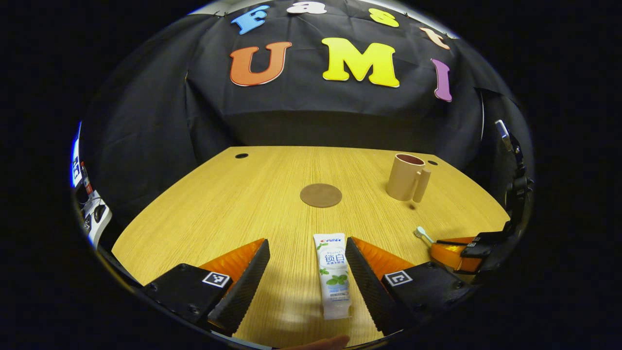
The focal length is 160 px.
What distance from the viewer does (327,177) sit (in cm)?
39.3

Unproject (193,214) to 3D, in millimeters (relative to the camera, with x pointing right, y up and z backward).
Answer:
(-228, -79, -234)

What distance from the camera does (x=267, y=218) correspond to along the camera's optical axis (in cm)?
24.9

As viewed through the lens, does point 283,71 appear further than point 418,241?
Yes

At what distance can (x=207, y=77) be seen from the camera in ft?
1.40

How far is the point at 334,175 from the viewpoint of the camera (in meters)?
0.40

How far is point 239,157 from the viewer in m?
0.52

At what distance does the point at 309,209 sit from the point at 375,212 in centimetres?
12.5

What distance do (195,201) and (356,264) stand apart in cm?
33.2

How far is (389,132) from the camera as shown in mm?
589

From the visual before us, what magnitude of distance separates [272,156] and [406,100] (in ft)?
2.06

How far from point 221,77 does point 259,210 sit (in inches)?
26.10

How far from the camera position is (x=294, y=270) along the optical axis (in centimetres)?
16.0

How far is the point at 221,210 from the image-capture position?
0.835ft

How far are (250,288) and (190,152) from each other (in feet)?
2.36

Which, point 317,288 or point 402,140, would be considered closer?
point 317,288

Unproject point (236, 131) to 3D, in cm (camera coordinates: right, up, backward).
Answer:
(-31.6, 23.1, -58.7)

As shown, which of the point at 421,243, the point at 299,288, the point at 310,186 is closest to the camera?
the point at 299,288

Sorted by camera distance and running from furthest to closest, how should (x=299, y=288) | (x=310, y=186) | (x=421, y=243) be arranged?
(x=310, y=186) > (x=421, y=243) > (x=299, y=288)

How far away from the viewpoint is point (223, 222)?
22.8cm

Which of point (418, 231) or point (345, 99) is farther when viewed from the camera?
point (345, 99)

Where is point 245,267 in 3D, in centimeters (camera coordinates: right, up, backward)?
(-4.7, -7.4, -8.9)

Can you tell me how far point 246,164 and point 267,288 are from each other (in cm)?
41.6
